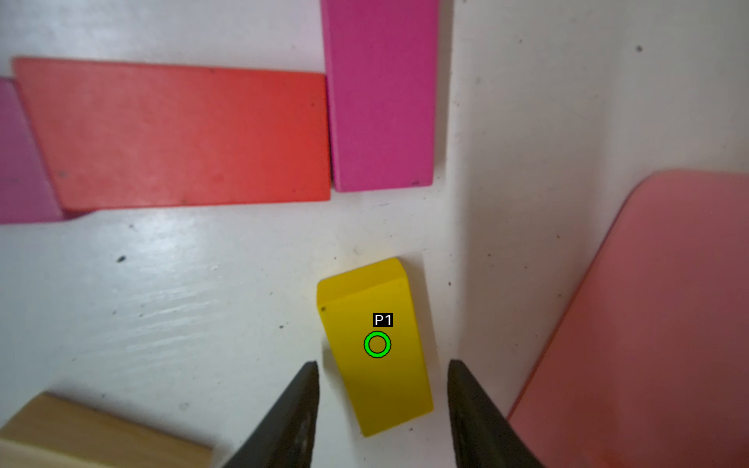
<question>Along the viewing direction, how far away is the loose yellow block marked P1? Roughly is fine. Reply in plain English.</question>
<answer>From the lens, the loose yellow block marked P1 is about 89 mm away.</answer>
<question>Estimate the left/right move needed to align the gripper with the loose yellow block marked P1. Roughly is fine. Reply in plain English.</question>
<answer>The horizontal offset in the image from the tool tip to the loose yellow block marked P1 is 1 mm left.</answer>
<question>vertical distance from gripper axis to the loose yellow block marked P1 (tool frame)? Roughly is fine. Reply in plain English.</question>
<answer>Viewed through the wrist-mounted camera, the loose yellow block marked P1 is displaced vertically from the gripper's boresight by 16 mm up.</answer>
